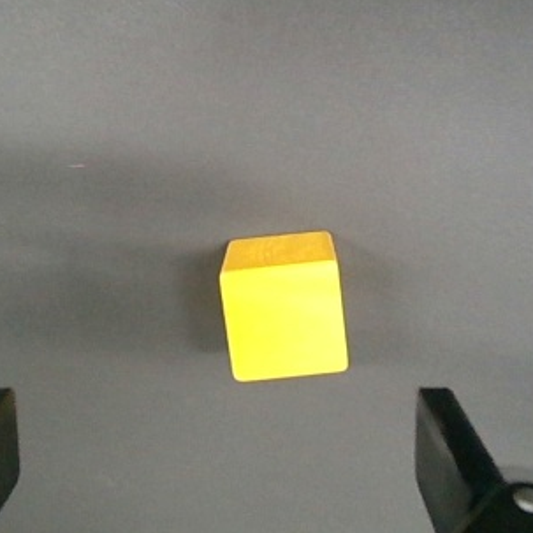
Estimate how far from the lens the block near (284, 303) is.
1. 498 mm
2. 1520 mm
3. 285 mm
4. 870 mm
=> 3
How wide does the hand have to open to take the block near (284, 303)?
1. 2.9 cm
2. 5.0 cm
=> 2
